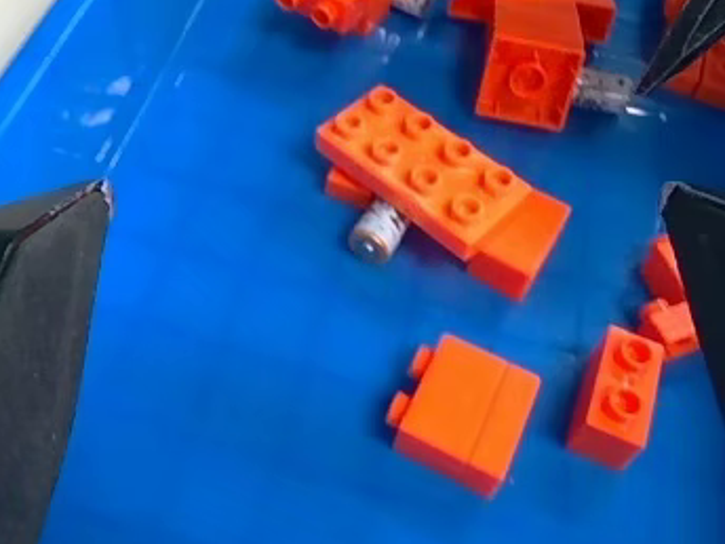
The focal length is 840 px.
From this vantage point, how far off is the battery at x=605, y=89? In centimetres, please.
The estimated depth of the battery at x=605, y=89 from the camera is 28.1 cm.
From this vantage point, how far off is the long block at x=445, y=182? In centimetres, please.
The estimated depth of the long block at x=445, y=182 from the camera is 24.0 cm.
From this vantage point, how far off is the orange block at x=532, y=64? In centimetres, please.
The estimated depth of the orange block at x=532, y=64 from the camera is 26.6 cm.
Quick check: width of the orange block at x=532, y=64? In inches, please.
The real-world width of the orange block at x=532, y=64 is close to 1.2 in.
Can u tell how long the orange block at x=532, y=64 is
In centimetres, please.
The object referred to as the orange block at x=532, y=64 is roughly 4.2 cm long.
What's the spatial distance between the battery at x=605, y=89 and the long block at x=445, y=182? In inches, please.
Measured point to point, the battery at x=605, y=89 and the long block at x=445, y=182 are 3.1 in apart.
